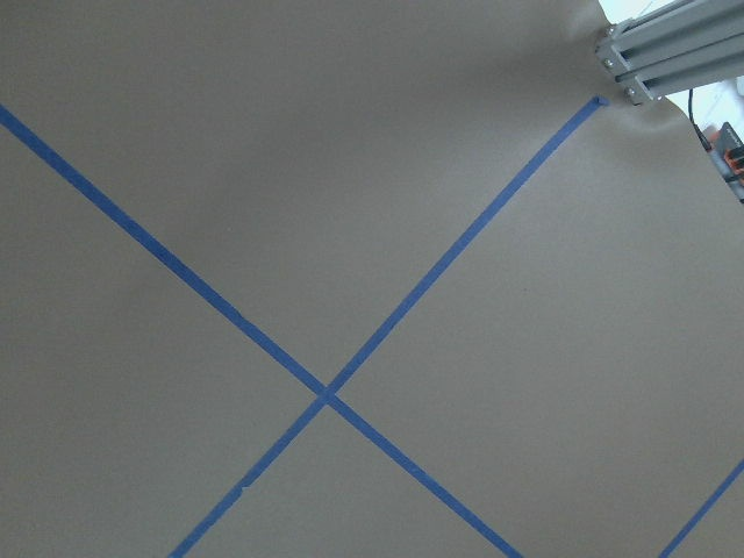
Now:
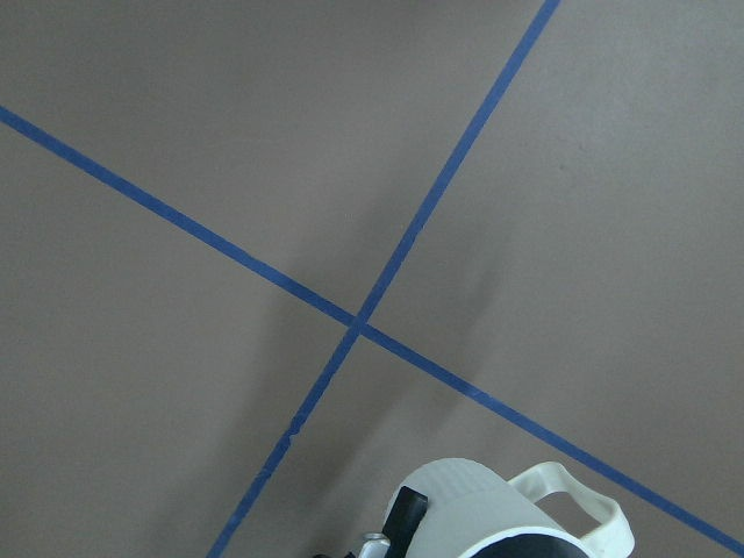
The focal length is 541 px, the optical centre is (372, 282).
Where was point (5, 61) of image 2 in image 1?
[35, 80]
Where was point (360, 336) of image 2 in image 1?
[327, 406]
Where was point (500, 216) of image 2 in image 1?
[467, 321]
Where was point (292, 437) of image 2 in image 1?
[244, 489]
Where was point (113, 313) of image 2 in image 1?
[93, 347]
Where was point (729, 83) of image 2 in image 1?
[662, 248]
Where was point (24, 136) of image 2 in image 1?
[39, 159]
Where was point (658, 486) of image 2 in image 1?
out of view
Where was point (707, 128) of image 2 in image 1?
[639, 280]
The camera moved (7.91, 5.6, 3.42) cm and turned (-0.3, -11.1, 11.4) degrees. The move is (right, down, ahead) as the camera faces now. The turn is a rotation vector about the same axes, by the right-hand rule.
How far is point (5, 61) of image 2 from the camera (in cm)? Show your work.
Match in image 1: (35, 80)
Lens distortion: small
Corrected for the turn = (35, 80) rotated by (0.3, 11.1, -11.4) degrees = (136, 151)
Disparity in x = 136 - 5 = 131 px
Pixels from centre = 136 - 372 = -236 px
Depth = (focal length · move right - pixels from centre · move ahead) / disparity = (541 · 7.91 - (-236) · 3.42) / 131 = (4279.31 - (-807.12)) / 131 = 5086.43 / 131 = 38.8 cm
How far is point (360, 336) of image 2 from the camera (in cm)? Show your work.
Match in image 1: (327, 406)
Lens distortion: small
Corrected for the turn = (327, 406) rotated by (0.3, 11.1, -11.4) degrees = (457, 400)
Disparity in x = 457 - 360 = 97 px
Pixels from centre = 457 - 372 = 85 px
Depth = (focal length · move right - pixels from centre · move ahead) / disparity = (541 · 7.91 - 85 · 3.42) / 97 = (4279.31 - 290.7) / 97 = 3988.61 / 97 = 41.1 cm
